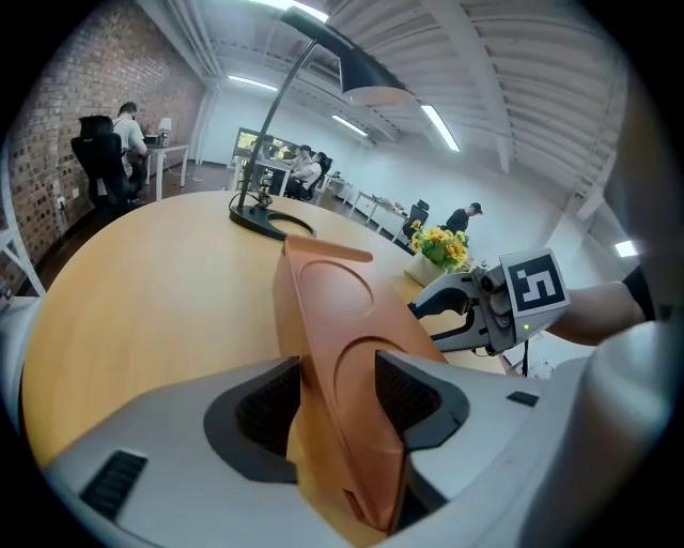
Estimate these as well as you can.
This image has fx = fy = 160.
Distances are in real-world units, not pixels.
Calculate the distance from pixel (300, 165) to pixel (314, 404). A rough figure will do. about 112 in
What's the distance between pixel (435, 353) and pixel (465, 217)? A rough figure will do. about 88 in
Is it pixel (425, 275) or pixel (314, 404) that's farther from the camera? pixel (425, 275)
